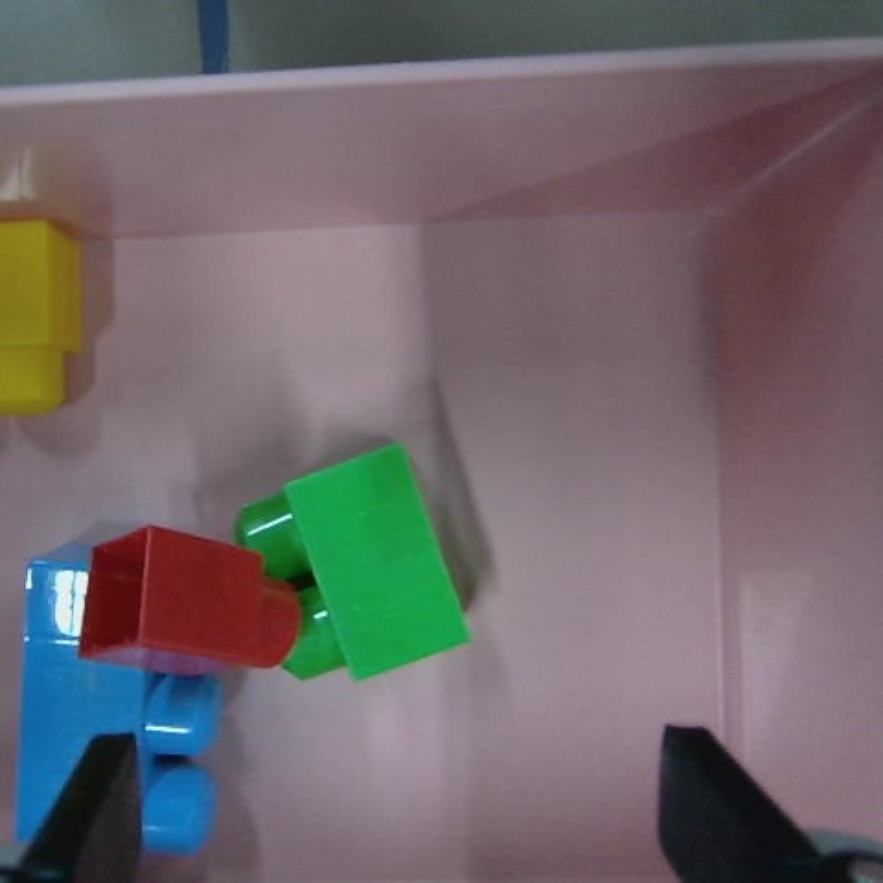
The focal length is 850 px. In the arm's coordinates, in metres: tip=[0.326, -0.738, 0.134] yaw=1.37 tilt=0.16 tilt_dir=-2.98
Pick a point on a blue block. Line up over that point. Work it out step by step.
Blue block: at (76, 699)
Spot straight below the gripper: (391, 655)
Gap right in the image ≈ -0.095 m
Gap up in the image ≈ -0.013 m
Image right, in the arm's axes = (cos(yaw), sin(yaw)) = (cos(1.37), sin(1.37)) = (0.199, 0.980)
Image up, in the arm's axes = (-sin(yaw), cos(yaw)) = (-0.980, 0.199)
Move = gap right × image right + gap up × image up = -0.095 × (0.199, 0.980) + (-0.013) × (-0.980, 0.199) = (-0.006, -0.096) m
New position = tip + move = (0.326, -0.738) + (-0.006, -0.096) = (0.320, -0.834) m
Length of the move = √((-0.006)² + (-0.096)²) = 0.096 m
Lined up already (within 0.02 m)? 0.096 ≥ 0.02, so no
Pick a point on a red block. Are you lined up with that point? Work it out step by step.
Red block: at (177, 602)
Spot straight below the gripper: (391, 655)
Gap right in the image ≈ -0.052 m
Gap up in the image ≈ 0.022 m
Image right, in the arm's axes = (cos(yaw), sin(yaw)) = (cos(1.37), sin(1.37)) = (0.199, 0.980)
Image up, in the arm's axes = (-sin(yaw), cos(yaw)) = (-0.980, 0.199)
Move = gap right × image right + gap up × image up = -0.052 × (0.199, 0.980) + 0.022 × (-0.980, 0.199) = (-0.032, -0.047) m
New position = tip + move = (0.326, -0.738) + (-0.032, -0.047) = (0.294, -0.785) m
Length of the move = √((-0.032)² + (-0.047)²) = 0.057 m
Lined up (within 0.02 m)? 0.057 ≥ 0.02, so no
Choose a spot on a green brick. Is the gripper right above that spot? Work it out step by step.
Green brick: at (350, 523)
Spot straight below the gripper: (391, 655)
Gap right in the image ≈ -0.011 m
Gap up in the image ≈ 0.040 m
Image right, in the arm's axes = (cos(yaw), sin(yaw)) = (cos(1.37), sin(1.37)) = (0.199, 0.980)
Image up, in the arm's axes = (-sin(yaw), cos(yaw)) = (-0.980, 0.199)
Move = gap right × image right + gap up × image up = -0.011 × (0.199, 0.980) + 0.040 × (-0.980, 0.199) = (-0.041, -0.003) m
New position = tip + move = (0.326, -0.738) + (-0.041, -0.003) = (0.285, -0.741) m
Length of the move = √((-0.041)² + (-0.003)²) = 0.041 m
Lined up (within 0.02 m)? 0.041 ≥ 0.02, so no
